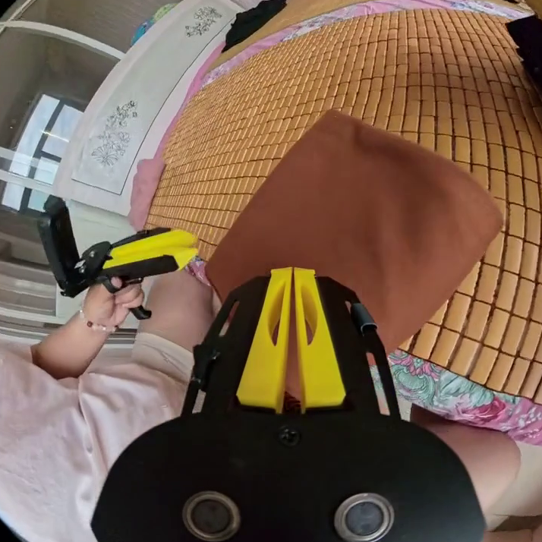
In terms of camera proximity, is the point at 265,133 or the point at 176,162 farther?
the point at 176,162

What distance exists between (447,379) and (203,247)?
532 millimetres

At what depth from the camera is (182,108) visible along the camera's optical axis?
1048mm

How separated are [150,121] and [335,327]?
158.6 cm

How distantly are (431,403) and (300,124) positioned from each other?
1.791ft

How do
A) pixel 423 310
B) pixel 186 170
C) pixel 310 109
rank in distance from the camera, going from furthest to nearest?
pixel 186 170 > pixel 310 109 > pixel 423 310

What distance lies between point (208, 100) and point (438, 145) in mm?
1012

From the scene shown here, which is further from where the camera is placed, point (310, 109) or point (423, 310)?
point (310, 109)

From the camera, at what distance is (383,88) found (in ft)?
0.886

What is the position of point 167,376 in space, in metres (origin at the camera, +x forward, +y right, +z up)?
(0.348, -0.198, -0.195)

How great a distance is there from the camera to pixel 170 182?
78.6 cm

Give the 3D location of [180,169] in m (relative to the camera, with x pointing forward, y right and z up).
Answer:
(0.747, -0.365, 0.394)

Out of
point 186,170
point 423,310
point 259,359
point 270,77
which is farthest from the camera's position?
point 186,170

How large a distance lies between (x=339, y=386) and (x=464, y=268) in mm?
215

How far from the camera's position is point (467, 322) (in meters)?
0.165

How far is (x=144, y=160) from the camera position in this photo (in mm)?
847

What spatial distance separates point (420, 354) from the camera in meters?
0.197

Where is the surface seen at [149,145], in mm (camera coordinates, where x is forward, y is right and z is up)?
(1097, -792, 784)

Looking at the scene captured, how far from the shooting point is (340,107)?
331 millimetres

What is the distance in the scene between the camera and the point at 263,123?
0.469 meters

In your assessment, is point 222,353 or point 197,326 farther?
point 197,326

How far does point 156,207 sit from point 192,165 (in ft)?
0.963

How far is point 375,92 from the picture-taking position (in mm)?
282
